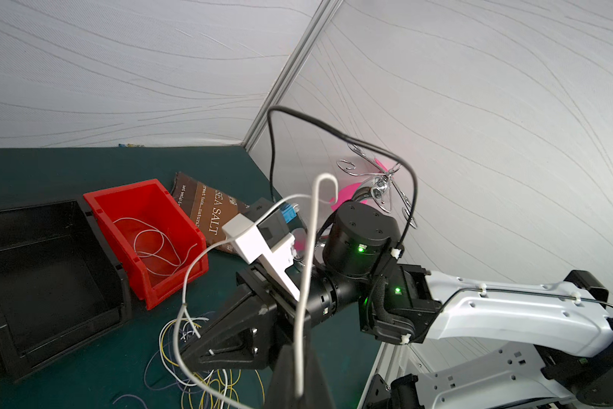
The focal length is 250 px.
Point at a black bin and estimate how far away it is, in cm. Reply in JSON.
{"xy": [48, 276], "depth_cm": 34.6}
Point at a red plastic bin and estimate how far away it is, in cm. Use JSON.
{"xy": [143, 201], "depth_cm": 46.3}
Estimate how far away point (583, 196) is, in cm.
50.9
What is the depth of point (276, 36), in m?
0.658
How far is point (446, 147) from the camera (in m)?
0.612
